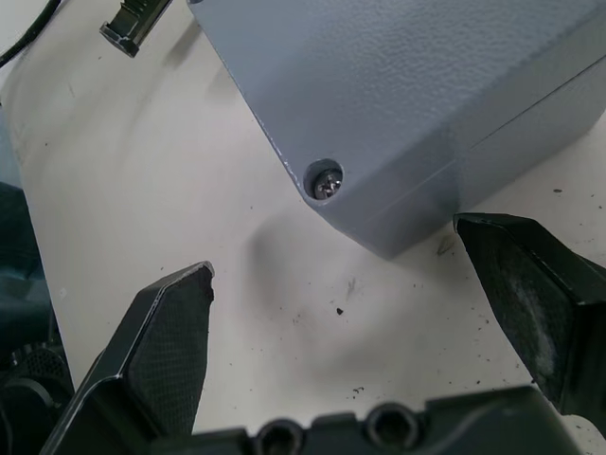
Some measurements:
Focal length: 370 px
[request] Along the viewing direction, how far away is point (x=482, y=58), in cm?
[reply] Point (x=482, y=58) is at a depth of 6.0 cm.
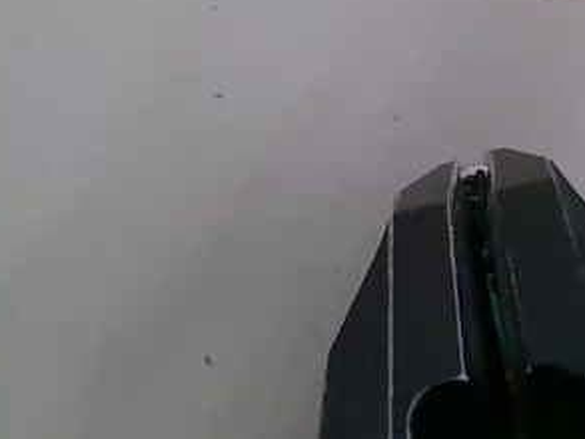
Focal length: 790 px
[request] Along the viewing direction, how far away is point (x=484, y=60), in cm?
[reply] Point (x=484, y=60) is at a depth of 13.9 cm.
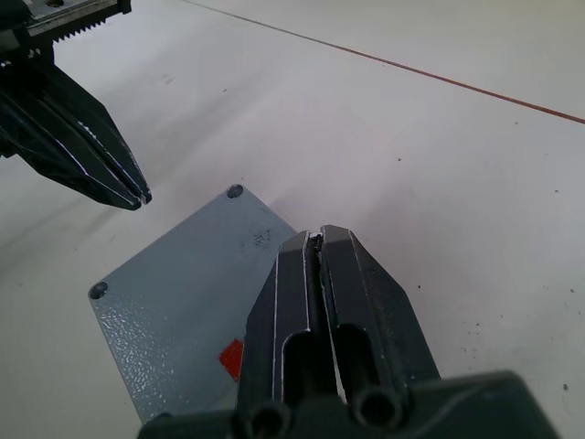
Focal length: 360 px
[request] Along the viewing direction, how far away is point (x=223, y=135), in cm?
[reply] Point (x=223, y=135) is at a depth of 23.0 cm.
